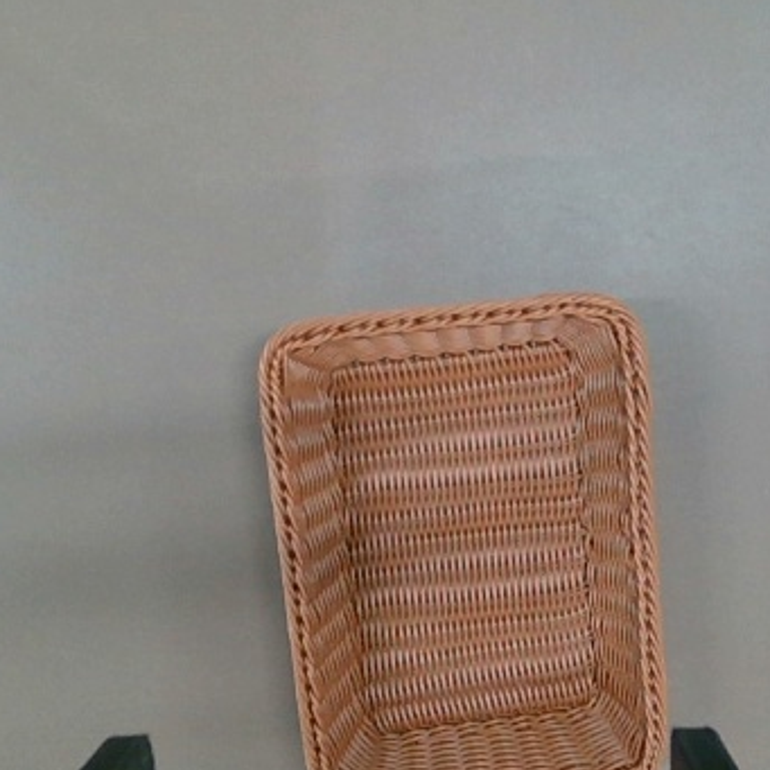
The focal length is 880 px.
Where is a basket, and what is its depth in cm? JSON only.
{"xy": [459, 468], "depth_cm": 62.2}
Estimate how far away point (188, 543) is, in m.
0.628
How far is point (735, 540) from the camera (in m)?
0.634
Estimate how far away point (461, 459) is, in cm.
62.0
